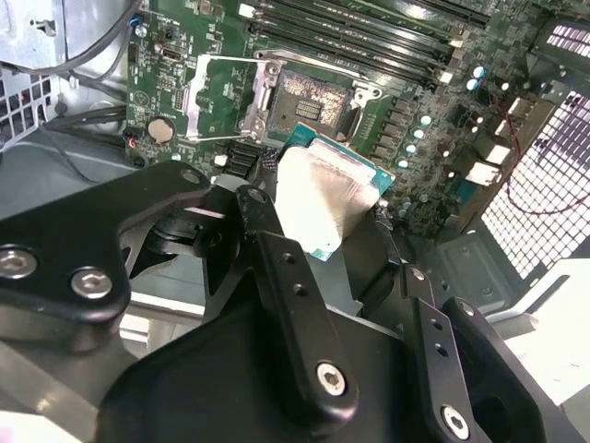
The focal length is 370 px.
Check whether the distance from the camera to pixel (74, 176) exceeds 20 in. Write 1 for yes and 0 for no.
0
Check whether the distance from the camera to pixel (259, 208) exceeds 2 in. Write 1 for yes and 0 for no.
1
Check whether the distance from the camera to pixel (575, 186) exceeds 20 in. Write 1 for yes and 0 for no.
0
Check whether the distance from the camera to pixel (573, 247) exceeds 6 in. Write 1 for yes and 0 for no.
1
